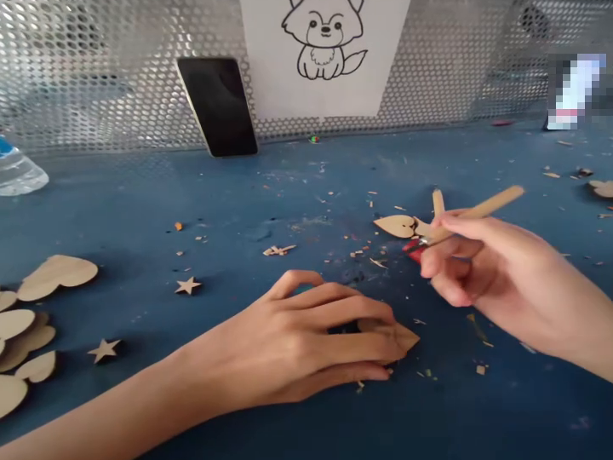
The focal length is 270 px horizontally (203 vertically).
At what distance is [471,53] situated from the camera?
16.16 inches

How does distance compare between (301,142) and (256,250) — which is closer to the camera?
(256,250)

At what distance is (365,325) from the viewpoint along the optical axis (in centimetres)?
21.8

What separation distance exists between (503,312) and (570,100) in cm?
63.6

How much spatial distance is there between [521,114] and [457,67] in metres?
0.30

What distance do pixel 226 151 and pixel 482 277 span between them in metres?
0.40

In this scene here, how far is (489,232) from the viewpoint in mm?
164

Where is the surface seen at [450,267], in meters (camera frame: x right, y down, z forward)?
(0.109, 0.038, 0.197)

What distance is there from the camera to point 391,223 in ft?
1.05

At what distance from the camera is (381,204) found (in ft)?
1.14

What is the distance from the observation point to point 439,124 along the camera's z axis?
52.5cm

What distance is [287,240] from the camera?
1.013 feet

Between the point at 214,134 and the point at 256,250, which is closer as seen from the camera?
the point at 256,250

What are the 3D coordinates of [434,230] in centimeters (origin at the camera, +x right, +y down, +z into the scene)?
(9.6, 0.0, 19.6)

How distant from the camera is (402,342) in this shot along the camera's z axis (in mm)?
204

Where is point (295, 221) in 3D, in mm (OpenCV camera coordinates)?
(-12, -14, 331)

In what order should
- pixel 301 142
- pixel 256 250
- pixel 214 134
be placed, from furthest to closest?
pixel 301 142
pixel 214 134
pixel 256 250

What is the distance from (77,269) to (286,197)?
0.23m

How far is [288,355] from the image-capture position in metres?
0.16

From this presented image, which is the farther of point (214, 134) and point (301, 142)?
point (301, 142)

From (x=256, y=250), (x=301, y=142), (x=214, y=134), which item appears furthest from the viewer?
(x=301, y=142)

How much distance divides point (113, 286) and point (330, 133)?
0.44m

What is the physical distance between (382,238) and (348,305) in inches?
5.67
